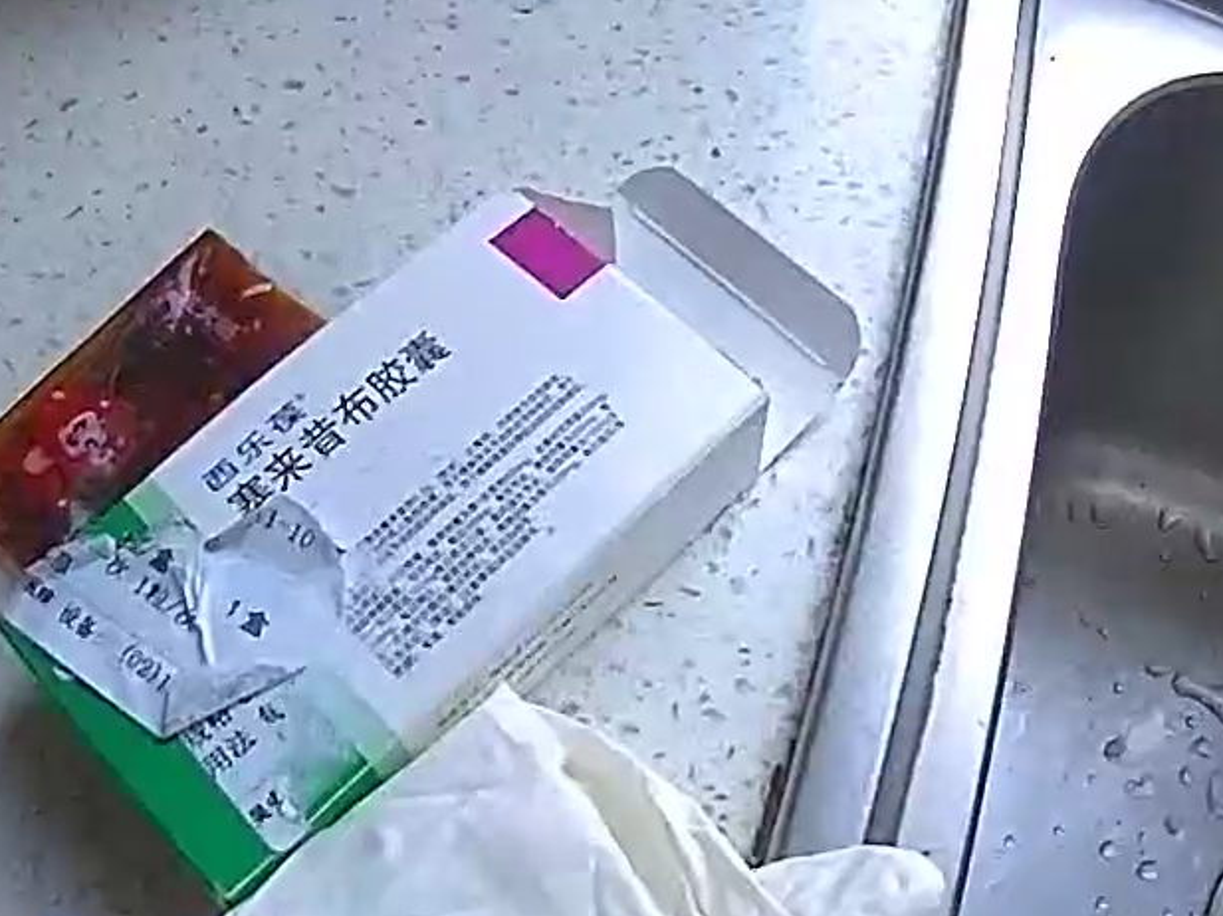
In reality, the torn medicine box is 6.2 centimetres wide.
